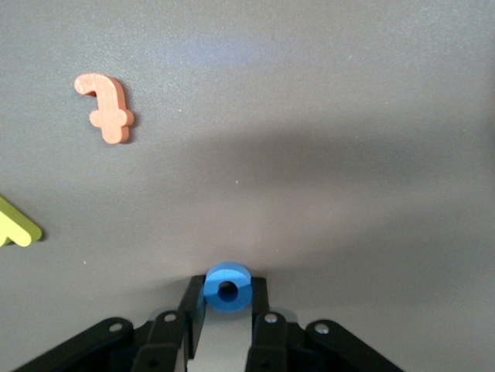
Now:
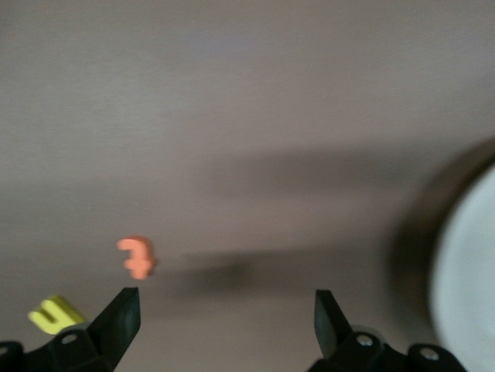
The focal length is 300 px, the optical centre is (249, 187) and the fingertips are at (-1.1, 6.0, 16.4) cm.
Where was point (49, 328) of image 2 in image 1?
out of view
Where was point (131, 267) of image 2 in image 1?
[99, 124]
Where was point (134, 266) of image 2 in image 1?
[103, 123]
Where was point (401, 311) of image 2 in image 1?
out of view
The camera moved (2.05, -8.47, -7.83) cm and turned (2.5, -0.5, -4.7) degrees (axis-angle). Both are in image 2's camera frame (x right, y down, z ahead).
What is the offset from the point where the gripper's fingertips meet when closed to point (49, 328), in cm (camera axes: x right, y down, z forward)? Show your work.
In image 1: out of view, so can't triangulate
Depth ≈ 22.3 cm
Right of the camera ≈ -15.1 cm
Down from the camera ≈ 10.7 cm
Offset = (right, down, depth) − fingertips = (-15.1, 10.7, 22.3) − (-1.1, 6.0, 16.4) = (-14.0, 4.7, 5.9) cm
Would the fingertips close on that exact spot? no
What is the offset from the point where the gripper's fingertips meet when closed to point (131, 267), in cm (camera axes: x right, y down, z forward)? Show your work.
In image 1: (99, 124)
Lens distortion: small
Without the rotation = (99, 124) rotated by (-2.5, 0.5, 4.7) degrees = (109, 126)
Parallax in y = 126 − 267 = -141 px
Pixels from centre = 126 − 187 = -61 px
Depth = (focal length × move down − pixels from centre × move ahead) / parallax = (300 × (-8.47) − (-61) × (-7.83)) / (-141) = (-2541 − 477.63) / (-141) = -3018.63 / (-141) = 21.4 cm
Right of the camera = (x − centre x) × depth / focal length = (131 − 249) × 21.4 / 300 = -8.4 cm
Down from the camera = (y − centre y) × depth / focal length = (267 − 187) × 21.4 / 300 = 5.7 cm
Offset = (right, down, depth) − fingertips = (-8.4, 5.7, 21.4) − (-1.1, 6.0, 16.4) = (-7.3, -0.3, 5.0) cm
Would the fingertips close on that exact spot? no
